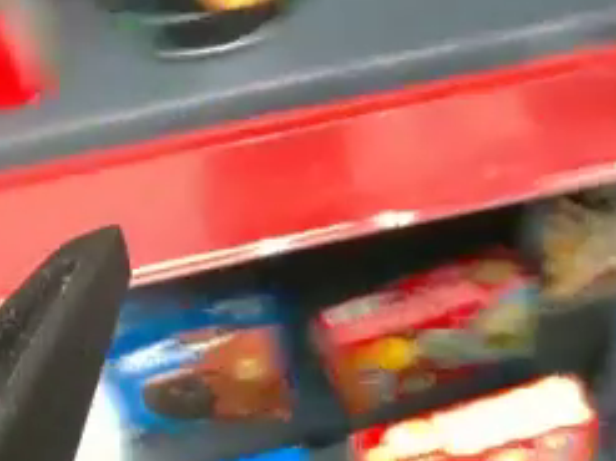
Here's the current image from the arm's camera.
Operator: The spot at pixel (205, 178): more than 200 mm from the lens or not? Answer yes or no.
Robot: yes
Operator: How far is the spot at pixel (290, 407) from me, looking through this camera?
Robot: 589 mm
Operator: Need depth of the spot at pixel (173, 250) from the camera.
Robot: 251 mm
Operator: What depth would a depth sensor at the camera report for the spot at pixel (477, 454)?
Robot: 482 mm
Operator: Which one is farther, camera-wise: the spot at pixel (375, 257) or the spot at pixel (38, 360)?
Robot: the spot at pixel (375, 257)
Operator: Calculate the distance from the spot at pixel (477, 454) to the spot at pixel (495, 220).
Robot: 186 mm
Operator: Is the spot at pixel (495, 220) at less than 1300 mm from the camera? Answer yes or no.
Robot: yes
